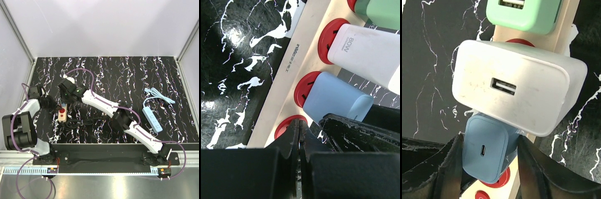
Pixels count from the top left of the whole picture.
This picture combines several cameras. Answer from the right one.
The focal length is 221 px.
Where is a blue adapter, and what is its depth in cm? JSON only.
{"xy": [488, 150], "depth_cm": 13.1}
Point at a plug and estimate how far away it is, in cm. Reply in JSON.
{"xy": [519, 87], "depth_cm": 9.4}
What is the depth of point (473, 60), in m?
0.101
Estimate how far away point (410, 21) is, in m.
0.229
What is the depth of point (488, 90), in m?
0.102
